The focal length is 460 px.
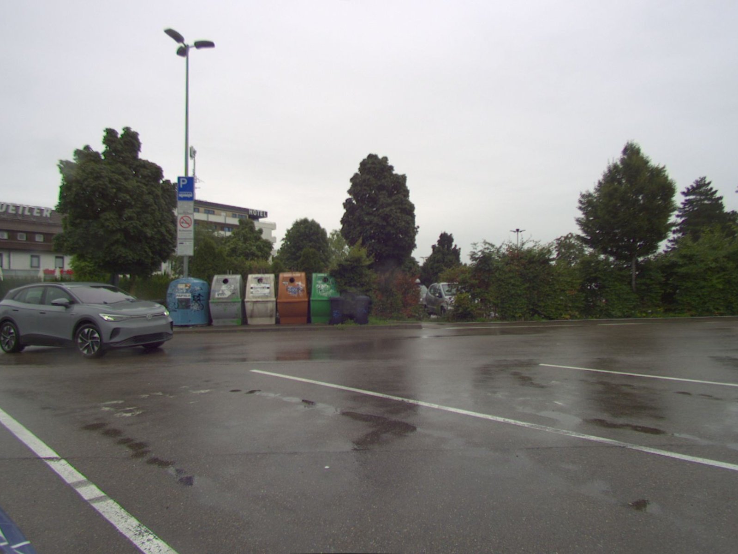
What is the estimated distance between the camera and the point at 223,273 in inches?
666

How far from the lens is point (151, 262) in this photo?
59.4 feet

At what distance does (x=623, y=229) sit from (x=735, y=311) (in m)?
5.20

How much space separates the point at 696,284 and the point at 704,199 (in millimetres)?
43686

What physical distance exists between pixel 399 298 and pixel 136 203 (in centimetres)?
1220

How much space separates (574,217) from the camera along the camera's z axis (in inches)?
759

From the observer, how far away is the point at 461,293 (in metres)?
17.9

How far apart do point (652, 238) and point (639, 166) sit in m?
2.62

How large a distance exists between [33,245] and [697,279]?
63910 mm

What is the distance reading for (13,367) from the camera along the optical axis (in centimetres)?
851

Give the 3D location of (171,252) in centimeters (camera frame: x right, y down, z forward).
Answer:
(-857, -103, 1955)

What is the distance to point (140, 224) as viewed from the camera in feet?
54.5

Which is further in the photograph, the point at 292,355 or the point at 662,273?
the point at 662,273

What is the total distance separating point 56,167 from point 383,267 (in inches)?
523

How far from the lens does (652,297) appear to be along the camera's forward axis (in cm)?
1760

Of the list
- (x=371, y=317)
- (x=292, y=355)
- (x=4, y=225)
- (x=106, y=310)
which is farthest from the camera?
(x=4, y=225)

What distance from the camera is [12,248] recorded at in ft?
169

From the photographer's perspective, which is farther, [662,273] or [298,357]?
[662,273]

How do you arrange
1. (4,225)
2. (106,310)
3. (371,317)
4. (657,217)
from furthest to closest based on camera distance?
(4,225)
(657,217)
(371,317)
(106,310)

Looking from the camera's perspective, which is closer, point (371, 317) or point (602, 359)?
point (371, 317)

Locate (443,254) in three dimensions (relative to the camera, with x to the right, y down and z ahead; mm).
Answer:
(9035, -2649, 57088)

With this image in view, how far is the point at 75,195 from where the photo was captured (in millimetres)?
16091

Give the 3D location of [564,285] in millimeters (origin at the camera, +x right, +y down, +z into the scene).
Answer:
(7084, 305, 17066)
